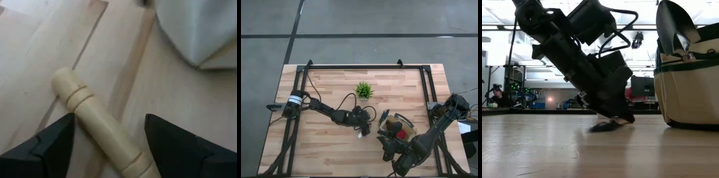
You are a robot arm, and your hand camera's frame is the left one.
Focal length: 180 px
Compared with the jaws, is the wooden handle at 93,121 on the left or the right?
Left.
Depth estimate for the wooden handle at 93,121, please. Roughly is fine.
About 10cm.
